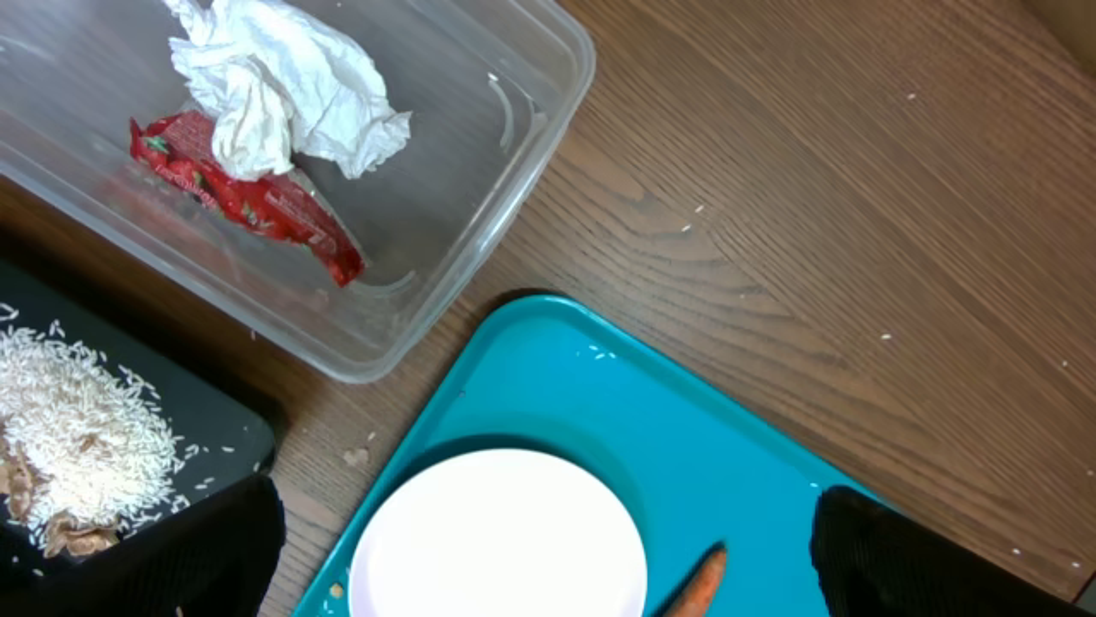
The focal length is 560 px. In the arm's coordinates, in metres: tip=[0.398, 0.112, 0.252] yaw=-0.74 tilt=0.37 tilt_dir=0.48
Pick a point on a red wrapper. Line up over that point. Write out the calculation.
Red wrapper: pixel (259, 206)
Going straight down, the gripper lands at: (492, 321)
Offset right in the image ~ -0.124 m
Offset up in the image ~ 0.064 m
Image right, in the arm's axes = (cos(yaw), sin(yaw)) = (cos(-0.74), sin(-0.74)) = (0.738, -0.674)
Image up, in the arm's axes = (-sin(yaw), cos(yaw)) = (0.674, 0.738)
Move = offset right * image right + offset up * image up = -0.124 * (0.738, -0.674) + 0.064 * (0.674, 0.738) = (-0.048, 0.131) m
New position = tip + move = (0.398, 0.112) + (-0.048, 0.131) = (0.350, 0.243) m
Length of the move = sqrt((-0.048)**2 + 0.131**2) = 0.140 m
Lined up to begin with (within 0.02 m)? 0.140 >= 0.02, so no
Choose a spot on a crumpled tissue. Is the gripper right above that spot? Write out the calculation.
Crumpled tissue: pixel (283, 86)
Going straight down, the gripper lands at: (492, 321)
Offset right in the image ~ -0.108 m
Offset up in the image ~ 0.124 m
Image right, in the arm's axes = (cos(yaw), sin(yaw)) = (cos(-0.74), sin(-0.74)) = (0.738, -0.674)
Image up, in the arm's axes = (-sin(yaw), cos(yaw)) = (0.674, 0.738)
Move = offset right * image right + offset up * image up = -0.108 * (0.738, -0.674) + 0.124 * (0.674, 0.738) = (0.004, 0.164) m
New position = tip + move = (0.398, 0.112) + (0.004, 0.164) = (0.402, 0.276) m
Length of the move = sqrt(0.004**2 + 0.164**2) = 0.164 m
Lined up (within 0.02 m)? 0.164 >= 0.02, so no
